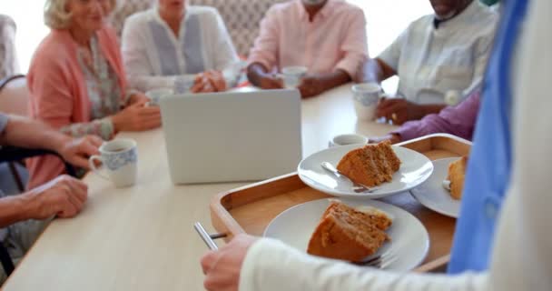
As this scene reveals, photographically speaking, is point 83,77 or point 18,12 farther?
point 18,12

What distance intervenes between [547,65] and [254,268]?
0.36 meters

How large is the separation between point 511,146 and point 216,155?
0.76 m

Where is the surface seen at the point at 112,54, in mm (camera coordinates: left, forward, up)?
(627, 1869, 349)

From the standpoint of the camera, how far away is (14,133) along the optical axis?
1.53 metres

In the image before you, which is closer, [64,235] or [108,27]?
[64,235]

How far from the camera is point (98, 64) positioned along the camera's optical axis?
183cm

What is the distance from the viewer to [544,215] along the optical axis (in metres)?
0.34

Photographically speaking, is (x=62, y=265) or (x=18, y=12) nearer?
(x=62, y=265)

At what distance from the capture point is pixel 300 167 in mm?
844

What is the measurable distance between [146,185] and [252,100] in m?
0.34

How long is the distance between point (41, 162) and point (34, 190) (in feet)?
2.06

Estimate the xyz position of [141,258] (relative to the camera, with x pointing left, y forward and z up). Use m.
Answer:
(0.24, 0.88, -0.20)

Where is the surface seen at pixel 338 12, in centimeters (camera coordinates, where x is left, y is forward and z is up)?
(-28, 224, 61)

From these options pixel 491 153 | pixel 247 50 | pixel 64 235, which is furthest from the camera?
pixel 247 50

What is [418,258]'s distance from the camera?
0.62m

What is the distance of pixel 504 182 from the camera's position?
428 millimetres

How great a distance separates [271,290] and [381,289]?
0.13 m

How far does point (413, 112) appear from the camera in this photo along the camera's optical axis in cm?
148

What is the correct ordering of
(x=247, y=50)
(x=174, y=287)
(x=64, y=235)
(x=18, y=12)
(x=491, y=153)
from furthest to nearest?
(x=18, y=12) > (x=247, y=50) > (x=64, y=235) > (x=174, y=287) > (x=491, y=153)

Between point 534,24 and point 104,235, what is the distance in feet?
2.78

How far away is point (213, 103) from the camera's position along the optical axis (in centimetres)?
106

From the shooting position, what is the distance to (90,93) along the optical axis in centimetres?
180
